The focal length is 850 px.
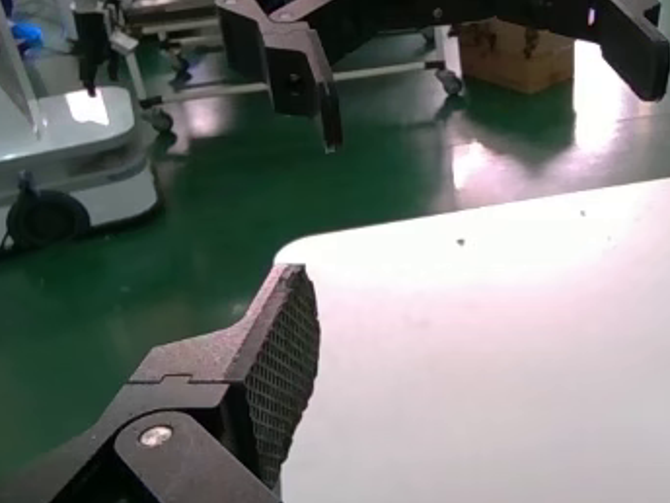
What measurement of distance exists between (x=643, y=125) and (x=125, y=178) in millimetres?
1556

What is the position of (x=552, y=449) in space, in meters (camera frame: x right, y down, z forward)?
(0.192, 0.176, 0.734)

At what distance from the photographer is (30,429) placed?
6.149 feet

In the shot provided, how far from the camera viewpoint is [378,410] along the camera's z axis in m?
0.816

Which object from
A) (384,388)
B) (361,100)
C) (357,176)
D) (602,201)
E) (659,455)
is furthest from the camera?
(361,100)

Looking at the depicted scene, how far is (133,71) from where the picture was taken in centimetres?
280.1

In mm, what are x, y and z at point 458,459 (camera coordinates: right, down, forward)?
(110, 183, 747)

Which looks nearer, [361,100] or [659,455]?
[659,455]

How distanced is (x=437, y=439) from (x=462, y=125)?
2134mm

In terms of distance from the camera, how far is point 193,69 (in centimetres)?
350.7

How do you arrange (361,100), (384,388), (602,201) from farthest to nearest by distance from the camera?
(361,100) > (602,201) > (384,388)

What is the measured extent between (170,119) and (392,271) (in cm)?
217.3

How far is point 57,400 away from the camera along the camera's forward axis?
1940 mm

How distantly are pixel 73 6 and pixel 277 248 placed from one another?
738 mm

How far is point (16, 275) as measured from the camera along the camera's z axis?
7.862 feet

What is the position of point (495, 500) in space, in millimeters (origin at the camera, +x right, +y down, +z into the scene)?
(134, 208, 701)

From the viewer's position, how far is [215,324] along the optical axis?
2.075 m

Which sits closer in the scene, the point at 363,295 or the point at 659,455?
the point at 659,455

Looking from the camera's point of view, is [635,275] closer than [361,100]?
Yes

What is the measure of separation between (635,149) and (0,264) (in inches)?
70.83

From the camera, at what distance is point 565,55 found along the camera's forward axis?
2938 mm

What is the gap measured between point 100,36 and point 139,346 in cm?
72.5

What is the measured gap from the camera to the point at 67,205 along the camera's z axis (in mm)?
2346
